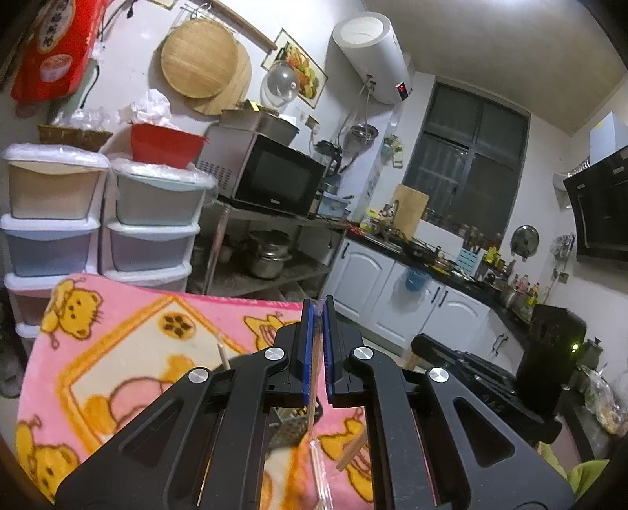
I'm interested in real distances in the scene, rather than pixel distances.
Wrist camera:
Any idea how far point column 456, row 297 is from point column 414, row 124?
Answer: About 168.2cm
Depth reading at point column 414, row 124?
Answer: About 202.5cm
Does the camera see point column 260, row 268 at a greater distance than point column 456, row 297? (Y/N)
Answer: N
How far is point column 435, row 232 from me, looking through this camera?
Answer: About 200.3cm
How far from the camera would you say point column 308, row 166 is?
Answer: About 97.9cm
